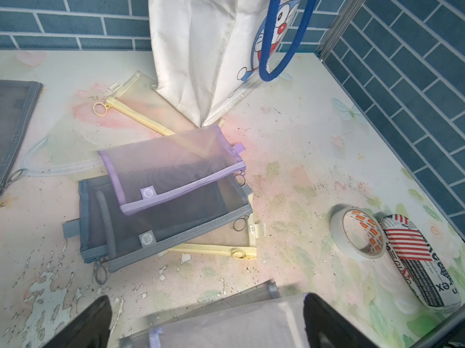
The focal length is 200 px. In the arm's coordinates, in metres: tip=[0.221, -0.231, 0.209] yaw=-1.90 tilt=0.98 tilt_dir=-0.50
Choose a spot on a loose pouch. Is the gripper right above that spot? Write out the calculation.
Loose pouch: pixel (252, 319)
Where the gripper would land: (172, 298)
Gap right in the image: about 0.115 m
Gap up in the image: about -0.026 m
Image right, in the arm's axes = (cos(yaw), sin(yaw)) = (cos(-1.90), sin(-1.90)) = (-0.323, -0.946)
Image up, in the arm's axes = (-sin(yaw), cos(yaw)) = (0.946, -0.323)
Move = gap right * image right + gap up * image up = 0.115 * (-0.323, -0.946) + (-0.026) * (0.946, -0.323) = (-0.062, -0.100) m
Target = tip + move = (0.221, -0.231) + (-0.062, -0.100) = (0.159, -0.331) m
Length of the move = sqrt((-0.062)^2 + (-0.100)^2) = 0.118 m
Lined up (within 0.02 m)? 0.118 >= 0.02, so no
